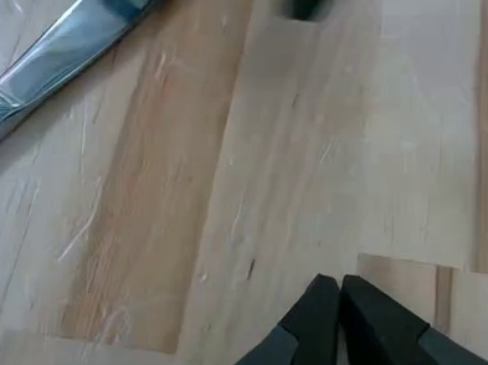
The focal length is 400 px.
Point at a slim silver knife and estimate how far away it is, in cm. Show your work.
Pixel: (103, 15)
Endpoints: (1, 76), (32, 110)
Size in pixels = √((32 − 1)² + (110 − 76)²) = 46 px
Physical size ≈ 1.3 cm
Distance = focal length × physical size ÷ size in pixels = 400 × 1.3 ÷ 46 = 11.3 cm
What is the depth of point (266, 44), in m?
0.126
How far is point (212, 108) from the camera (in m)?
0.118
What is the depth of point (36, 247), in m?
0.103
